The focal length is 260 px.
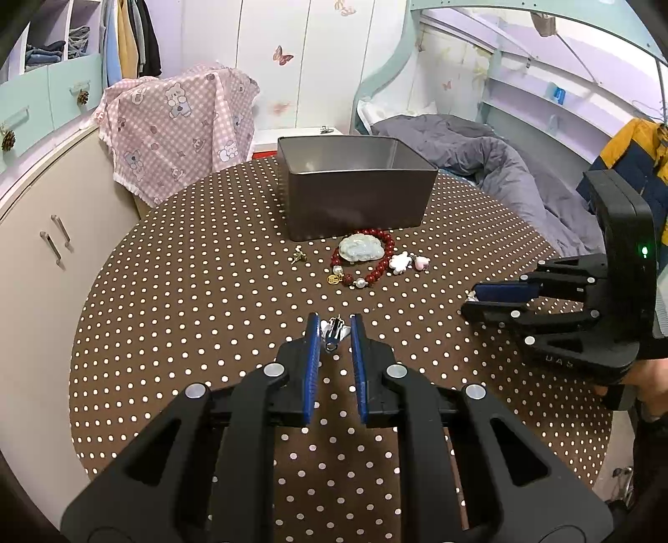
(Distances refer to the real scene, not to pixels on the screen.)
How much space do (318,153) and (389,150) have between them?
8.8cm

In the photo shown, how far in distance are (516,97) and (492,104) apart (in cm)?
26.1

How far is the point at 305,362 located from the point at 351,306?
0.345 ft

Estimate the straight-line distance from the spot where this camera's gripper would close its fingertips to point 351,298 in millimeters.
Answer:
63

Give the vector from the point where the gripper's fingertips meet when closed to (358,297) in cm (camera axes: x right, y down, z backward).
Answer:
(1.8, -0.5, -6.3)

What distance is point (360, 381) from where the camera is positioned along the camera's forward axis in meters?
0.077

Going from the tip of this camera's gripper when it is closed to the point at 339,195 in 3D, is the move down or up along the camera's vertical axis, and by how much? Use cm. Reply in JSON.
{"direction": "up", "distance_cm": 8.7}

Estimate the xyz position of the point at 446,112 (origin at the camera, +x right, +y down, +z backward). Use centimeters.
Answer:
(87.4, -115.2, -166.3)

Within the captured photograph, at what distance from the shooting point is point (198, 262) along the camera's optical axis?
200 millimetres

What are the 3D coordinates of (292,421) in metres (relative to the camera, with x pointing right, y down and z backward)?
(-0.013, 0.048, -0.065)

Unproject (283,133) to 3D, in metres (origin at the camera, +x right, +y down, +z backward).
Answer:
(-0.312, -0.752, -1.408)

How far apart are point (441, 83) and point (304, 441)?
212.7cm

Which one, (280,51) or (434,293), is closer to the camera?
(434,293)

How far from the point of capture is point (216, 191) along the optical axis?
11.07 inches

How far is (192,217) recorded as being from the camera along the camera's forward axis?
0.798 ft

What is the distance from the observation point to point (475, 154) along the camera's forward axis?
1009 mm

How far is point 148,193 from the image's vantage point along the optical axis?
79.7 cm

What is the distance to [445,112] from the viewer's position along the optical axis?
1.666 meters

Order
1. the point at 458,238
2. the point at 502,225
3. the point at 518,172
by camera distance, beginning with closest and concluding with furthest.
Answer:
the point at 458,238 < the point at 502,225 < the point at 518,172

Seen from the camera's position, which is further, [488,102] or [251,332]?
[488,102]

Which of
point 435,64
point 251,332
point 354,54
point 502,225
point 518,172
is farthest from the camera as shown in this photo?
point 435,64

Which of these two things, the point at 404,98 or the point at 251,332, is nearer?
the point at 251,332

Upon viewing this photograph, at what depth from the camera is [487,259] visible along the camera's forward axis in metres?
0.241

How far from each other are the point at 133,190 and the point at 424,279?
106.9 centimetres

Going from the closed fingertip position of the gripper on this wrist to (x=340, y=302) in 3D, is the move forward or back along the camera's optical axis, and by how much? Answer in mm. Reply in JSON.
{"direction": "forward", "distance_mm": 57}

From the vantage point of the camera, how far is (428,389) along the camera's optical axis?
0.224ft

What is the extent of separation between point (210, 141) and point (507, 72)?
2.150 m
